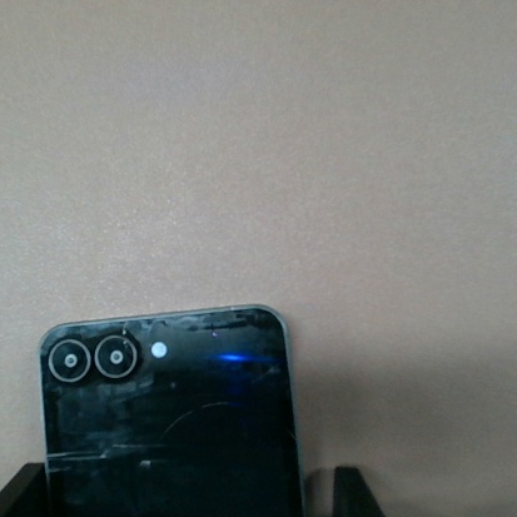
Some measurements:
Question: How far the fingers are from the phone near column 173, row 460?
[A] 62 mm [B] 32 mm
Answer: B

